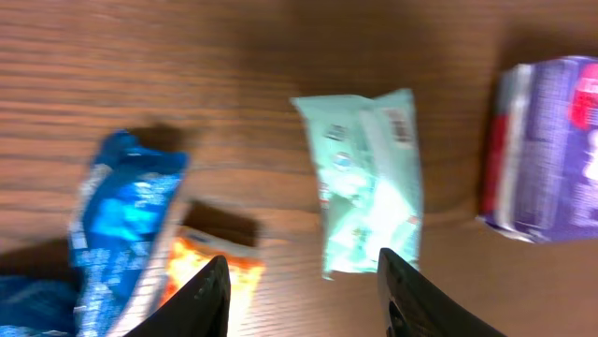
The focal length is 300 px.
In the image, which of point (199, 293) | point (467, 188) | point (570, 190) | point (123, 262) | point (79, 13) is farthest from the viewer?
point (467, 188)

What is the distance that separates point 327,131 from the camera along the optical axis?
0.592 ft

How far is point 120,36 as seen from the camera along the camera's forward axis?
0.175 m

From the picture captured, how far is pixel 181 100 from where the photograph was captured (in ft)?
0.609

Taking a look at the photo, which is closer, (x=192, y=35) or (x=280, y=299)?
(x=192, y=35)

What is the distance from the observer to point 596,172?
0.629ft

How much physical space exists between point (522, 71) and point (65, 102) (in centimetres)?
29.3

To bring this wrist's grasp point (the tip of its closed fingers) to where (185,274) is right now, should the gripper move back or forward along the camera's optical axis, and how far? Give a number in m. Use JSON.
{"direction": "forward", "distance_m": 0.065}

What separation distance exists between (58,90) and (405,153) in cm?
20.4

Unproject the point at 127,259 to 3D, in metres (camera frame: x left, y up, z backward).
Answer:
(0.084, -0.046, -0.150)

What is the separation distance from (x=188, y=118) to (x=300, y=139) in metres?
0.073

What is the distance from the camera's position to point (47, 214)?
0.567ft

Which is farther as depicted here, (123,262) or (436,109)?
(436,109)

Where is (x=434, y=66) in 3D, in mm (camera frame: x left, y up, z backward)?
(-104, 75, -225)

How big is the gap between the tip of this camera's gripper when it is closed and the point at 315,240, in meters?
0.120

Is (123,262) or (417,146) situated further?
(417,146)

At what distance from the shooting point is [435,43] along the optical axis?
0.224 meters

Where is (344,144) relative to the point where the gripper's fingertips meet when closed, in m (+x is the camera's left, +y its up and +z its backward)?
(-0.028, 0.048, -0.083)

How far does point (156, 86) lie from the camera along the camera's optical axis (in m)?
0.182

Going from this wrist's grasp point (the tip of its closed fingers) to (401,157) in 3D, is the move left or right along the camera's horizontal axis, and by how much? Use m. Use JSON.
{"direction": "right", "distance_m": 0.063}

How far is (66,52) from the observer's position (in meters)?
0.169

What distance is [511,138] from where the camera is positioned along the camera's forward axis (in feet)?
0.702

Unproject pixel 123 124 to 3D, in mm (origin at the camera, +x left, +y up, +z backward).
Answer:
(102, 26, -179)

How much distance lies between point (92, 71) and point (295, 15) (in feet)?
0.419

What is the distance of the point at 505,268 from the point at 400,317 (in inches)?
9.28

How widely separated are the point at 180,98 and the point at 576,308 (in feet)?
1.257

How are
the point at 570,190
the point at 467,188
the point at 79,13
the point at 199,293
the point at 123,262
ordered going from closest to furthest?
the point at 199,293 → the point at 123,262 → the point at 79,13 → the point at 570,190 → the point at 467,188
